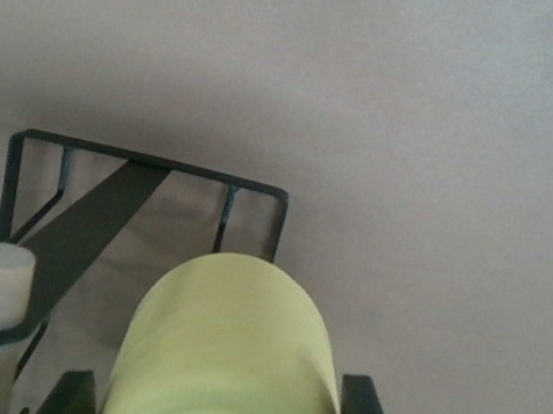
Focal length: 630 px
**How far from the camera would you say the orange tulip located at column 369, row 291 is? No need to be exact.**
Not in frame

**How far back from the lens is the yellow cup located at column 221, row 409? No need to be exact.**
130 mm

